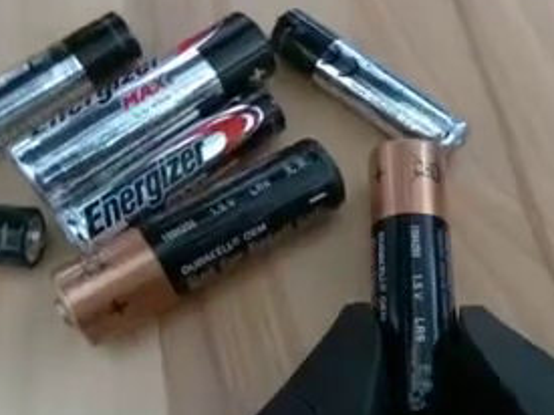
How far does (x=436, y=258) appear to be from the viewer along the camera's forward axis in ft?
0.316

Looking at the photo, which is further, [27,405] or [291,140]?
[291,140]

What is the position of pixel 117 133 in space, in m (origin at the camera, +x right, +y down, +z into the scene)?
(-0.026, -0.012, 0.111)

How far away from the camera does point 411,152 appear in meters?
0.105

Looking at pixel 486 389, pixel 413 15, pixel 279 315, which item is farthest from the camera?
pixel 413 15

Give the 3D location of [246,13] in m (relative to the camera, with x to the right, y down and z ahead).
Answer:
(-0.005, -0.038, 0.131)

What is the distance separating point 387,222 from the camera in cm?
10.0

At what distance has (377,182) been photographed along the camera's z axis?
105 millimetres

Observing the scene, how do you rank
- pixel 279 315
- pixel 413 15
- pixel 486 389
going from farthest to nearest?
pixel 413 15, pixel 279 315, pixel 486 389

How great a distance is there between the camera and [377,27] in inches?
5.13

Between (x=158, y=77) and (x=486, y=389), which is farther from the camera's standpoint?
(x=158, y=77)

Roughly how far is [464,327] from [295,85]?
0.055 m

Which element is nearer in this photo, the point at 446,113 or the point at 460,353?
the point at 460,353

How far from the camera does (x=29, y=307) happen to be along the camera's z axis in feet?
0.338

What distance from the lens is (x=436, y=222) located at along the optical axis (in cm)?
9.9

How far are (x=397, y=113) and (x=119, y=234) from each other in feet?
0.164

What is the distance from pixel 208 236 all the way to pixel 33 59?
0.148 feet

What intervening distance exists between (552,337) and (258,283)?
48mm

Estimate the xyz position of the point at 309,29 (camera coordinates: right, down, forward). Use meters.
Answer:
(0.006, -0.032, 0.120)

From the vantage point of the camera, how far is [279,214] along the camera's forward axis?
10.3 cm

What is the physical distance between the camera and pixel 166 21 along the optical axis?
129 mm

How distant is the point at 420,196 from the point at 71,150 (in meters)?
0.056
